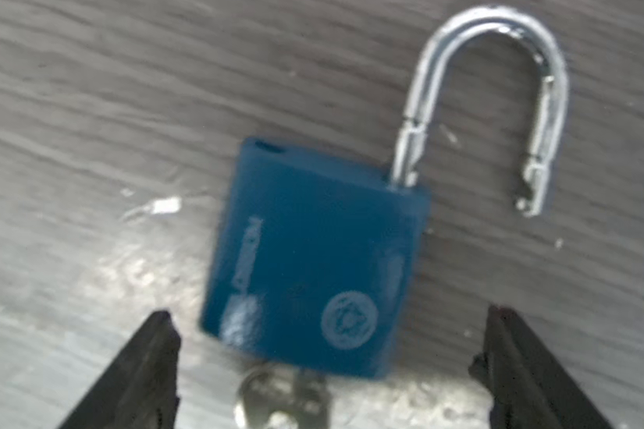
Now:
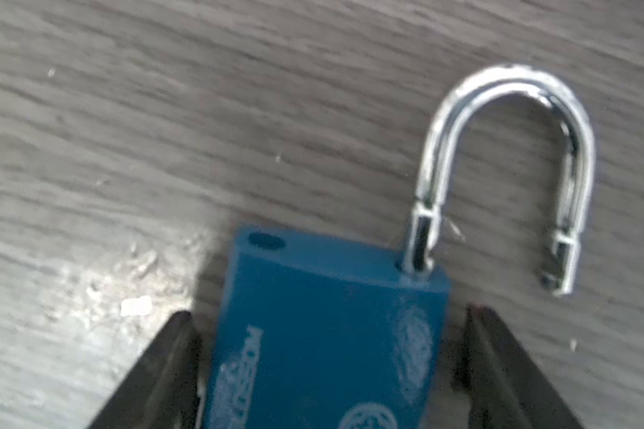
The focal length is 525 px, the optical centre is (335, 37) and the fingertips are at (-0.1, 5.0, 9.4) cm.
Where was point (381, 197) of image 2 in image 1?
[384, 108]
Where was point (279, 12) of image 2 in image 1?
out of view
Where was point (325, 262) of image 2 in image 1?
[320, 167]
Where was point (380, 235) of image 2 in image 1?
[382, 142]
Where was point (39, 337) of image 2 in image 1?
[80, 232]
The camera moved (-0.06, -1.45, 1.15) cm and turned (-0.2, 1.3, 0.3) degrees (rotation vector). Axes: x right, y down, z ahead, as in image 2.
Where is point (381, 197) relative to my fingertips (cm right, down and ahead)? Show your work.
Same point in image 1: (384, 108)
Lens distortion: small
Corrected for the turn = (384, 108) rotated by (0.2, -1.3, -0.3) degrees = (372, 106)
Parallax in y = 106 - 197 = -91 px
Pixels from centre = 106 - 37 = 69 px
Depth = (focal length * move down - pixels from centre * move ahead) / parallax = (525 * (-1.45) - 69 * 1.15) / (-91) = (-761.25 - 79.35) / (-91) = -840.6 / (-91) = 9.2 cm
Right of the camera ~ 0.8 cm
Down from the camera ~ 2.6 cm
Offset = (right, down, depth) - fingertips = (0.8, 2.6, 9.2) - (-0.1, 5.0, 9.4) = (0.9, -2.4, -0.2) cm
If I closed now, would that point be between the fingertips? no
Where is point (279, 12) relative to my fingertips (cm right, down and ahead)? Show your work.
Same point in image 1: out of view, so can't triangulate
Estimated depth ~ 9.7 cm
Right of the camera = (x - centre x) * depth / focal length = (279 - 335) * 9.7 / 525 = -1.0 cm
Down from the camera = (y - centre y) * depth / focal length = (12 - 37) * 9.7 / 525 = -0.5 cm
Offset = (right, down, depth) - fingertips = (-1.0, -0.5, 9.7) - (-0.1, 5.0, 9.4) = (-0.9, -5.5, 0.3) cm
If I closed now, would that point be between the fingertips? no
